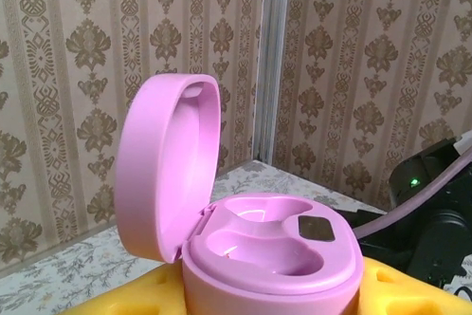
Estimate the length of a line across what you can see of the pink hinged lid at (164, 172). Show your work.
True span ≈ 3.7 cm
Opposite edges: (152, 259), (179, 74)
Span in the image = √((179 - 152)² + (259 - 74)²) = 187 px
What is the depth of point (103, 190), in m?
0.64
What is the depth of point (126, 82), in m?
0.61
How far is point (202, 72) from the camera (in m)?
0.74
